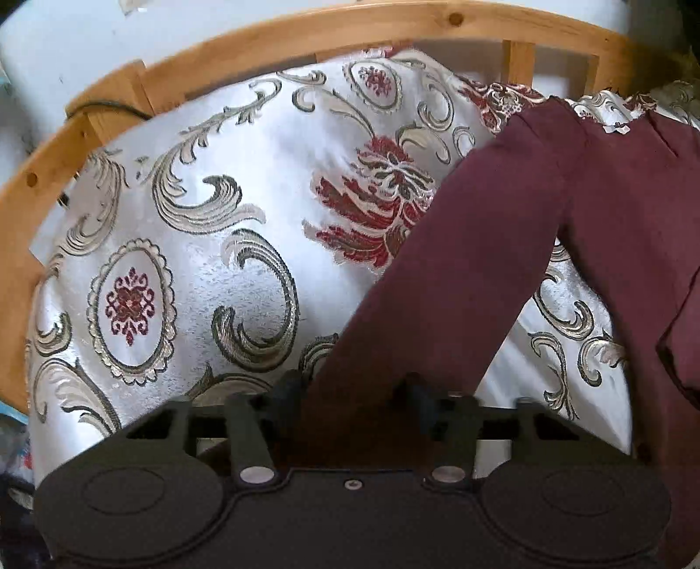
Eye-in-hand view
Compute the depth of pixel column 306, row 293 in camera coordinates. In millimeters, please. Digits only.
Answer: 188
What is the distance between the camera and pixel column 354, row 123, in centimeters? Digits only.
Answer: 25.5
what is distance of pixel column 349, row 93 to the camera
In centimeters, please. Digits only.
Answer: 26.3
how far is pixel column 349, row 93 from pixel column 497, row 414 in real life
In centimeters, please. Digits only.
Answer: 29.1
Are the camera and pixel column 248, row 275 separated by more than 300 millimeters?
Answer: no
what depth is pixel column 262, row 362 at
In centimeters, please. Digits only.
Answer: 17.1
